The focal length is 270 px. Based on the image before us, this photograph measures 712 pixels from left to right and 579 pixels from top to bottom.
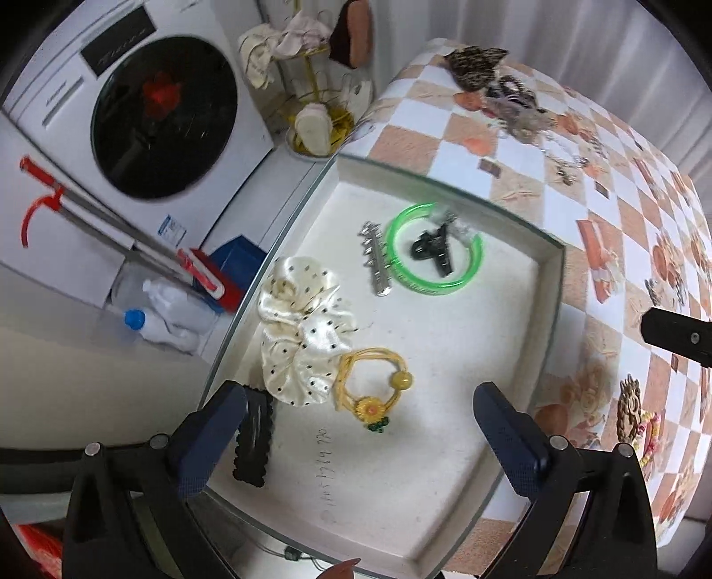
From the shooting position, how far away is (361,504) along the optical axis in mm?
165

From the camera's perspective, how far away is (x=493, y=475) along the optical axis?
14.4 cm

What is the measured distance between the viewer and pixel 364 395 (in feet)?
0.610

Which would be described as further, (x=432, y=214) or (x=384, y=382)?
(x=432, y=214)

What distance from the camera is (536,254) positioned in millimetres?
203

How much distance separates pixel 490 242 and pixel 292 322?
17.4cm

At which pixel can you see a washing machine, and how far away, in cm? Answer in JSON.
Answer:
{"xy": [165, 116], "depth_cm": 45.5}

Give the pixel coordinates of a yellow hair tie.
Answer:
(374,388)

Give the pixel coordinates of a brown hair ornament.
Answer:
(630, 410)

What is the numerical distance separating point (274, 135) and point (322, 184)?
109.3 cm

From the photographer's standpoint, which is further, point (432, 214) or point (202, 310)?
point (202, 310)

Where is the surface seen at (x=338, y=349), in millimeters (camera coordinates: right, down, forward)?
(-12, 27, 163)

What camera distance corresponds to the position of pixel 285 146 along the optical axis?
3.256 feet

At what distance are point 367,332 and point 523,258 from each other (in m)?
0.151

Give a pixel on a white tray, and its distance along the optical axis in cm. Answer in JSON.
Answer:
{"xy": [552, 285], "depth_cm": 17.9}

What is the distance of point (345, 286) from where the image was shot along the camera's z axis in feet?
0.688

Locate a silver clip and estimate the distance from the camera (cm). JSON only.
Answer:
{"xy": [376, 258], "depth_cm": 20.5}

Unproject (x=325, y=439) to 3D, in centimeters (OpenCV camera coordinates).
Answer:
(-2.5, 9.7, 18.0)

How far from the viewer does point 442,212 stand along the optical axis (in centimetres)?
20.9

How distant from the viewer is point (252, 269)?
0.837m

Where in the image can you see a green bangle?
(476, 263)

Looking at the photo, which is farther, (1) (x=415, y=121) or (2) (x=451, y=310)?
(1) (x=415, y=121)

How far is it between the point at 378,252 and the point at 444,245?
0.050 metres
